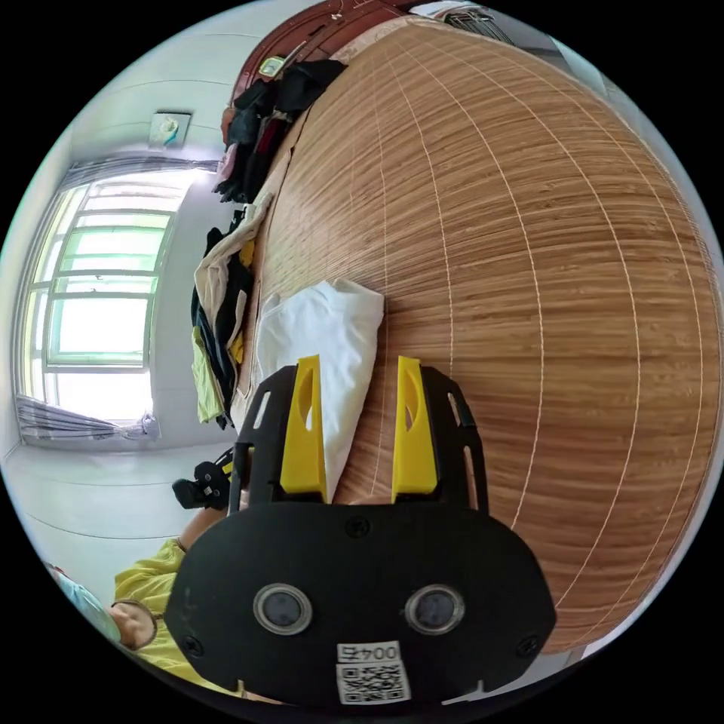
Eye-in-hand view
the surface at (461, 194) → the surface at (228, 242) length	0.832 metres
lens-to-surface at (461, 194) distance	0.143 metres
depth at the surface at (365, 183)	0.237 metres
